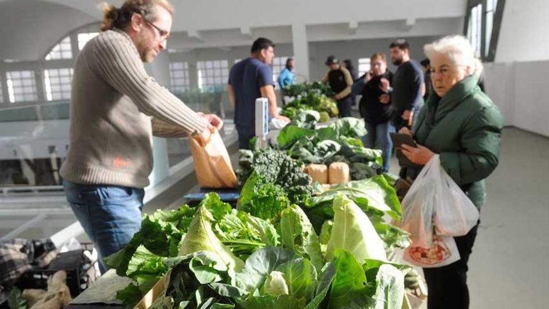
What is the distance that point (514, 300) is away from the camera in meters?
2.91

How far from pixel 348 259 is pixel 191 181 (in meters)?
4.89

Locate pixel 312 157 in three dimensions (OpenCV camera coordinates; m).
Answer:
(0.22, 0.02, 2.68)

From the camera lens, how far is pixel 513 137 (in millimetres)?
9531

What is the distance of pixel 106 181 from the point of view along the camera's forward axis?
6.29 ft

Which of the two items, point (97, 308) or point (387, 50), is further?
point (387, 50)

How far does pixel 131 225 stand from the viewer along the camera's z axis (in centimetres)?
200

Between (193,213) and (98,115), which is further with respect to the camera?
(98,115)

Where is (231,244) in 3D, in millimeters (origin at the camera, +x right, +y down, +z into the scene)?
(-110, 229, 1188)

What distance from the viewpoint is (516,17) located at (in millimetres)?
10898

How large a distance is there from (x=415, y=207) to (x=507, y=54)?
35.6 feet

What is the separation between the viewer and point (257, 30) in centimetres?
1459

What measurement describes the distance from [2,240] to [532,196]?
517cm

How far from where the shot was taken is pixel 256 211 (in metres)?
1.54

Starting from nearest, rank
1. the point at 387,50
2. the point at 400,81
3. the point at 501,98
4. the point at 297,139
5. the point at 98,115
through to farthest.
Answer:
1. the point at 98,115
2. the point at 297,139
3. the point at 400,81
4. the point at 501,98
5. the point at 387,50

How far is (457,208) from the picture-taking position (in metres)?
2.21

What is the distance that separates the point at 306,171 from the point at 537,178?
485cm

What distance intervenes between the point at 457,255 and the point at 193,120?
141 cm

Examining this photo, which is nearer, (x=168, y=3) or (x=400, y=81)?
(x=168, y=3)

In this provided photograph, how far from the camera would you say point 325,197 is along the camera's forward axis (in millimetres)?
1600

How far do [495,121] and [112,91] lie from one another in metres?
1.70

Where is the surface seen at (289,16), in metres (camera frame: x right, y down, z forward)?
(0.43, -3.85, 13.04)

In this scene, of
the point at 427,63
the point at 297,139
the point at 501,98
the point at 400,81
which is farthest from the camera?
the point at 501,98
